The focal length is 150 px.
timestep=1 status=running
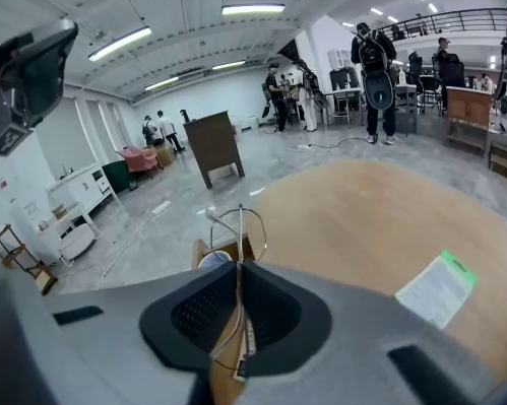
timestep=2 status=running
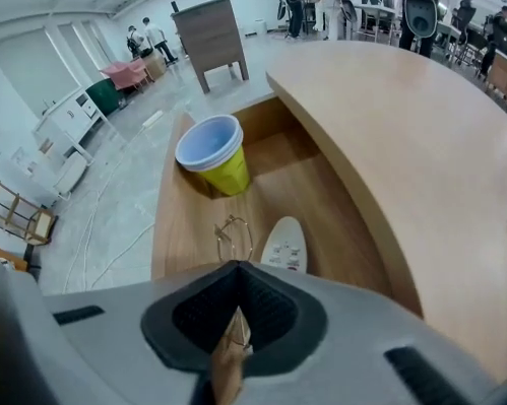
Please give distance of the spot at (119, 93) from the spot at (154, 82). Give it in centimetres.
Measured point to point, the spot at (119, 93) and the spot at (154, 82) are 78cm apart.

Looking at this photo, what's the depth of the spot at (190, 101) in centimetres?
The camera sees the spot at (190, 101) at a depth of 116cm.

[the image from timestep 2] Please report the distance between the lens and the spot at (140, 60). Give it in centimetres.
Looking through the camera, the spot at (140, 60) is about 183cm away.

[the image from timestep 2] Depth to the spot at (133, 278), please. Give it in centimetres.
The spot at (133, 278) sits 48cm from the camera.

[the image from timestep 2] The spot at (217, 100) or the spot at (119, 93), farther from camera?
When the spot at (217, 100) and the spot at (119, 93) are compared by camera distance, the farther is the spot at (119, 93).

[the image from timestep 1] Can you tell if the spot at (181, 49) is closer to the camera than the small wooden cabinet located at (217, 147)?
No

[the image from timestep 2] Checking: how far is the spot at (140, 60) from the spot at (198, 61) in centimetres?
distance from the spot at (140, 60) to the spot at (198, 61) is roughly 270cm

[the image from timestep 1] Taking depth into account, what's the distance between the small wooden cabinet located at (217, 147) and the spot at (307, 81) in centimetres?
The small wooden cabinet located at (217, 147) and the spot at (307, 81) sit about 247cm from each other.

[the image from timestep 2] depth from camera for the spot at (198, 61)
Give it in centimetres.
The distance between the lens and the spot at (198, 61) is 91cm.

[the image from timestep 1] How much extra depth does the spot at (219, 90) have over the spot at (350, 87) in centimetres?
The spot at (219, 90) is farther from the camera than the spot at (350, 87) by 211cm.

